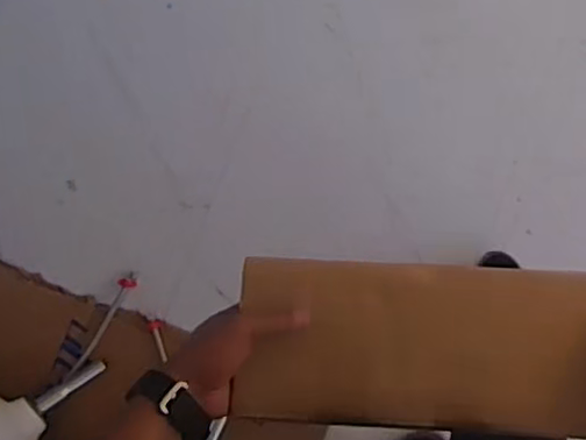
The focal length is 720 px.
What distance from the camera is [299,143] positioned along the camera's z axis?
162.4 centimetres

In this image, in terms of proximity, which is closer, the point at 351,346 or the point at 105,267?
the point at 351,346

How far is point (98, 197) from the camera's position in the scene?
169.5 centimetres

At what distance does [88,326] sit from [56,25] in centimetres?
69.2

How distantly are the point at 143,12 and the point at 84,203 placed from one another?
0.45 m

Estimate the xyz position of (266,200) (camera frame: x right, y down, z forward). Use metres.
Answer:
(-0.058, -0.043, 1.636)

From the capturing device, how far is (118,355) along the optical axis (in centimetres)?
167.7

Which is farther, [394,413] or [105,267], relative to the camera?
[105,267]

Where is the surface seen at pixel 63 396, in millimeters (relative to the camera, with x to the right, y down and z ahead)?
(-514, 396, 1677)

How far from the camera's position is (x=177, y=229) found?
1641 mm

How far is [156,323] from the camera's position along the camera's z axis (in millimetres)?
1646

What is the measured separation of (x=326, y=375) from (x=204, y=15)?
118.6 centimetres

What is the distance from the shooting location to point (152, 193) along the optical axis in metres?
1.66

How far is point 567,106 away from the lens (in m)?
1.49

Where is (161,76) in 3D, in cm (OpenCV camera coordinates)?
(-29.4, -32.2, 163.7)

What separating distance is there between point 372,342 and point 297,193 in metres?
1.04

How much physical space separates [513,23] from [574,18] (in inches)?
5.28

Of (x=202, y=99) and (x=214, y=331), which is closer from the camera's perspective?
(x=214, y=331)

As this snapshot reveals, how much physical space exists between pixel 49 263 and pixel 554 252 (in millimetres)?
1137

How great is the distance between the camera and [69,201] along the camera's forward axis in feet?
5.60

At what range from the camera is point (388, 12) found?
1.54m
